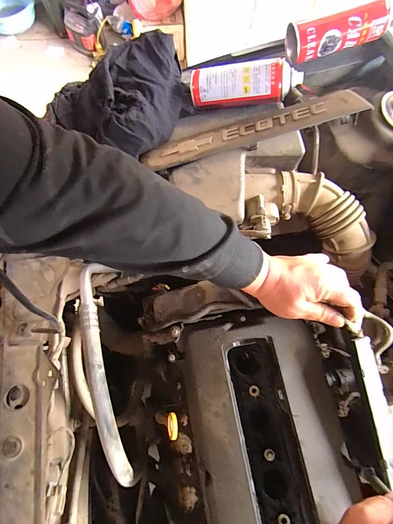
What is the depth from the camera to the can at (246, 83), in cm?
48.4
